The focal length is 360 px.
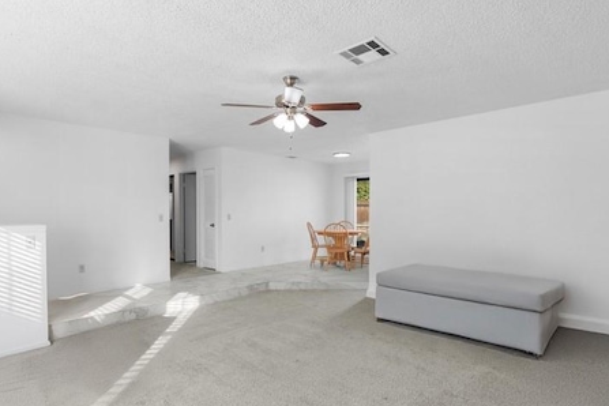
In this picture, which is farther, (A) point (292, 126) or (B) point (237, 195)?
(B) point (237, 195)

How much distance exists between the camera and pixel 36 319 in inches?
118

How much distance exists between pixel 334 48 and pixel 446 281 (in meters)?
2.38

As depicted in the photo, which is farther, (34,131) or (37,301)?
(34,131)

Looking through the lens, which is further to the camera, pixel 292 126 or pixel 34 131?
pixel 34 131

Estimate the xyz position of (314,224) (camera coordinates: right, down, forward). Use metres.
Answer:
(0.18, 0.50, 8.32)

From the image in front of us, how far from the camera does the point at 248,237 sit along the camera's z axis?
6.83m

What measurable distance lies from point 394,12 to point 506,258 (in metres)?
3.26

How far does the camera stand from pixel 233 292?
496 centimetres

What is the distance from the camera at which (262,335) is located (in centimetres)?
349

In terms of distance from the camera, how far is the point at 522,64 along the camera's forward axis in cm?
304

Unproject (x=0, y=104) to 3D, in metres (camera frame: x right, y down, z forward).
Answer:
(-3.24, -1.05, 3.60)

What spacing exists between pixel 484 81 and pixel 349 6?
1.88 meters

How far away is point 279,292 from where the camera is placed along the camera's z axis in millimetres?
5412

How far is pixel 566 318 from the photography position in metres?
3.95

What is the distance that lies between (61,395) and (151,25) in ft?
8.11

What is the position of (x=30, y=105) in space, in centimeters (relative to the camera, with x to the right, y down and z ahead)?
(-296, -105, 367)

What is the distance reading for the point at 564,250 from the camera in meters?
3.97

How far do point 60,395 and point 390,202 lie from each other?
4279 mm

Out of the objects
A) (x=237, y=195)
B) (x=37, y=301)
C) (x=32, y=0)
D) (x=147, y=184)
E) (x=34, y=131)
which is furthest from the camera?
(x=237, y=195)

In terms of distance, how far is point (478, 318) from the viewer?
11.0 feet

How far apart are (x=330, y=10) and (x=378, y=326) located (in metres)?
3.05

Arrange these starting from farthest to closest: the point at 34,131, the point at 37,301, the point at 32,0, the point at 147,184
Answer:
the point at 147,184 → the point at 34,131 → the point at 37,301 → the point at 32,0
